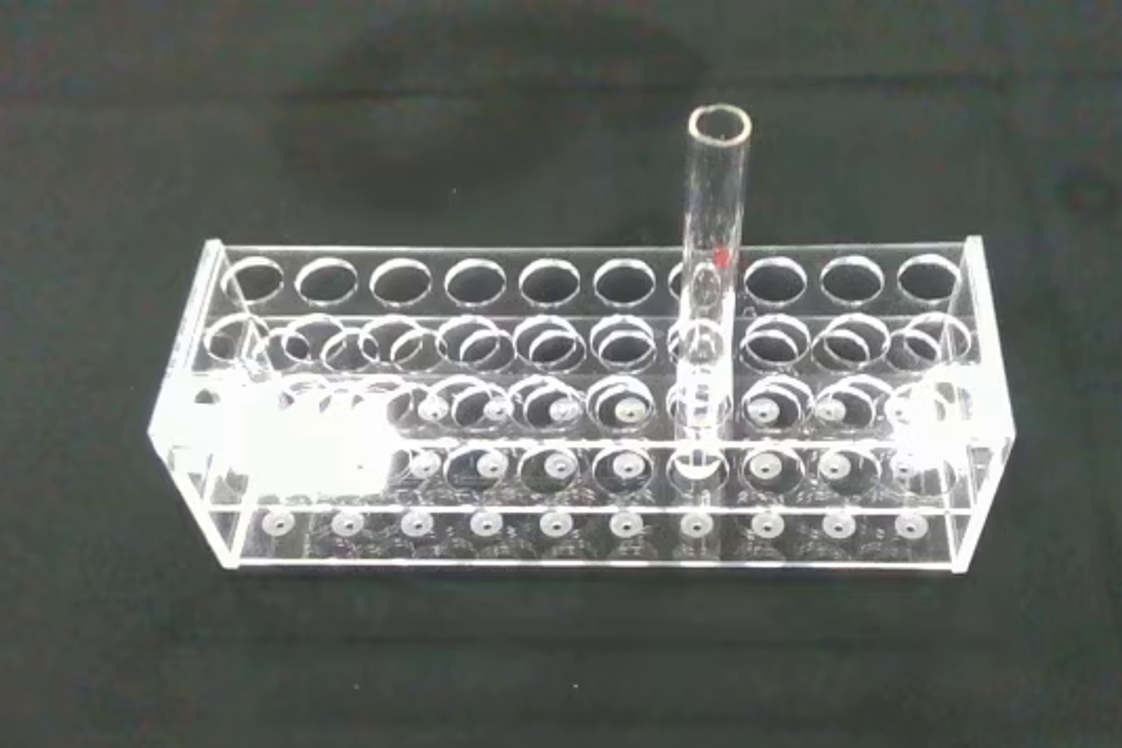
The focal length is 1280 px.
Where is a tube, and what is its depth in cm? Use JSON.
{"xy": [721, 127], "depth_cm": 33.2}
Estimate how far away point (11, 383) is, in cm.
48.3
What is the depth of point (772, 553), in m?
0.430
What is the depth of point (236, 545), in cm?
42.8
